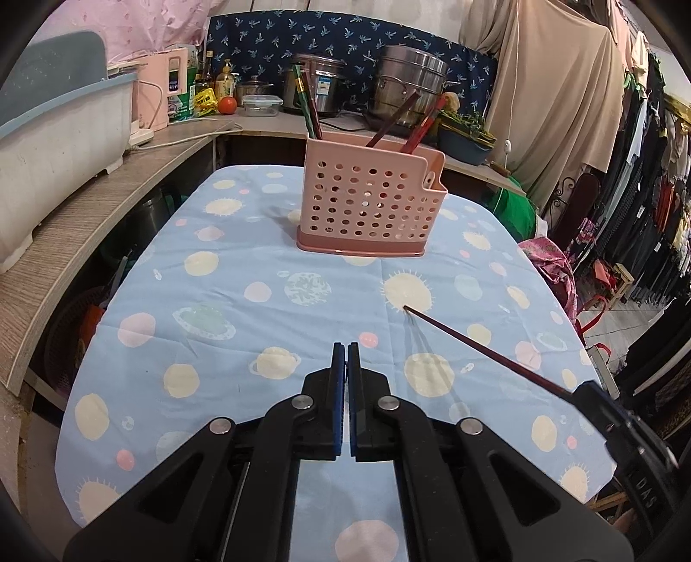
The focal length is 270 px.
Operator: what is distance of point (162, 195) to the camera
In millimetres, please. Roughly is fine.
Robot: 528 mm
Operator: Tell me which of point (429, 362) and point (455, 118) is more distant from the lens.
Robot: point (455, 118)
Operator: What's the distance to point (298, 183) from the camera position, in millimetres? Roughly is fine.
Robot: 496 mm
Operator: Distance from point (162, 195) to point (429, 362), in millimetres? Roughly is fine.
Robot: 681 mm
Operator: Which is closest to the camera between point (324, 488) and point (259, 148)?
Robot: point (324, 488)
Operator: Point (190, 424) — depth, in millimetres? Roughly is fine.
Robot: 163 mm
